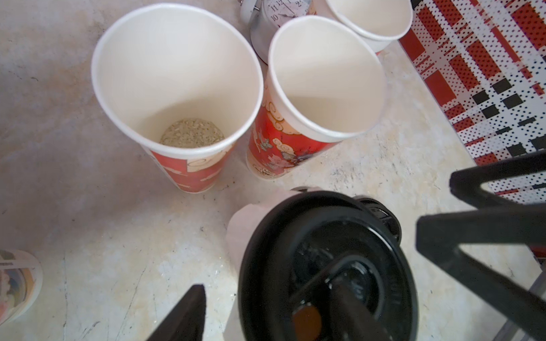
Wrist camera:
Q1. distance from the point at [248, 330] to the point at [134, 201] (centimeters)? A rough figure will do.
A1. 22 centimeters.

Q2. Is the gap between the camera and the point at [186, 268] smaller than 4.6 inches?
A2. No.

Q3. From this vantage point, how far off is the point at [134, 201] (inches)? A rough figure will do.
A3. 10 inches.

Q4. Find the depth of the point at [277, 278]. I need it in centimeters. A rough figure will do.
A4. 9 centimeters.

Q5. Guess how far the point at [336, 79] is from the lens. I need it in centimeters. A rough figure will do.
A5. 19 centimeters.

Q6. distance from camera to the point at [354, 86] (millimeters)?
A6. 183 millimeters.

